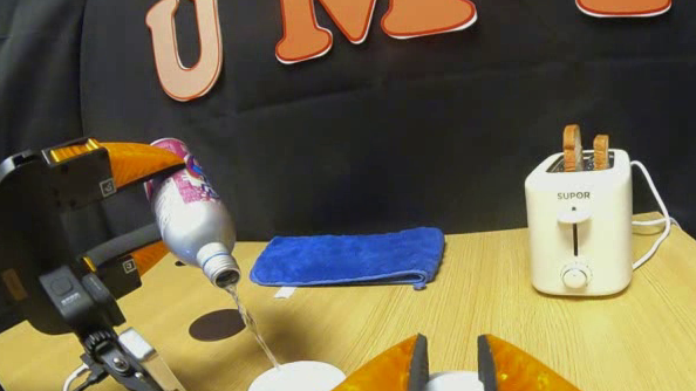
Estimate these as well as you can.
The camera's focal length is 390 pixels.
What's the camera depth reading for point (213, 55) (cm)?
Its depth is about 71.3 centimeters.
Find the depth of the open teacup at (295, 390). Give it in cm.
About 23.9 centimeters.
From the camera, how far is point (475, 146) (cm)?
I'd say 55.9 centimeters.
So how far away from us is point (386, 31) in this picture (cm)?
It's 54.3 centimeters away.
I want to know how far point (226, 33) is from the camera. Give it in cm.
About 68.0 centimeters.
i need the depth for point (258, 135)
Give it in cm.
That's 72.8 centimeters.
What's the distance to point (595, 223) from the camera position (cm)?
Point (595, 223) sits about 30.9 centimeters away.
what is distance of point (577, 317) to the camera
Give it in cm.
I'd estimate 31.4 centimeters.
